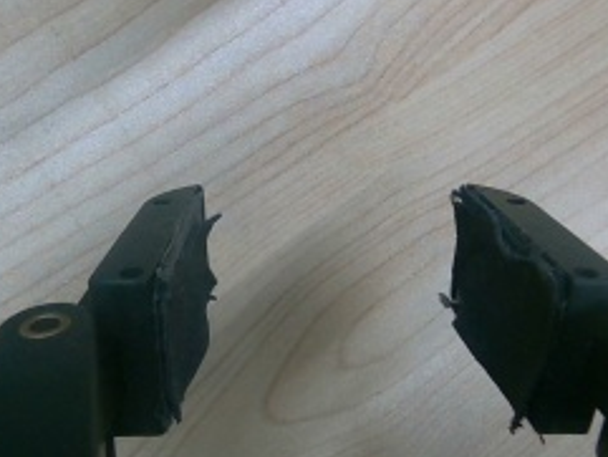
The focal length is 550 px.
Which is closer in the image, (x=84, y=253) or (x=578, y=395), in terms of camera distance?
(x=578, y=395)

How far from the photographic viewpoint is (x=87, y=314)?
74mm

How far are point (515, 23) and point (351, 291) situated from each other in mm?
83

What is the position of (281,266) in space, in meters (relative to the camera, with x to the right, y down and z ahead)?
(-0.006, 0.009, 0.134)

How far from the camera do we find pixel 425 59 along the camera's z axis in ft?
0.469

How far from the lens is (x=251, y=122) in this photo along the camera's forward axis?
138 millimetres

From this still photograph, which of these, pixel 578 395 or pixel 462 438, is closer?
pixel 578 395

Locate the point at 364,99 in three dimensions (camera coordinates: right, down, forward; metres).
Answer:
(0.015, -0.033, 0.141)

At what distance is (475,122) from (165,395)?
0.103 metres

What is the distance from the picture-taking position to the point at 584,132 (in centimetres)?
14.4

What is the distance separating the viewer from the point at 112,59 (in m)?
0.138

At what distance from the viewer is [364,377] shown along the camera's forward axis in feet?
0.434

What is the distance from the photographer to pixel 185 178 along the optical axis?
5.32 inches

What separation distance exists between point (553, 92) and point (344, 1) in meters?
0.059

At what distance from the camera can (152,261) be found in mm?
80

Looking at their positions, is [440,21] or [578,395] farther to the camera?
[440,21]

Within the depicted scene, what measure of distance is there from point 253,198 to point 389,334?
0.047m

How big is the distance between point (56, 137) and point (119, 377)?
0.079m

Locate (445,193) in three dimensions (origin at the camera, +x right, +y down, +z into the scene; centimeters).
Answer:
(3.6, -0.9, 13.9)

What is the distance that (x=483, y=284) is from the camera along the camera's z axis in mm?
98

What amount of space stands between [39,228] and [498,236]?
0.342ft
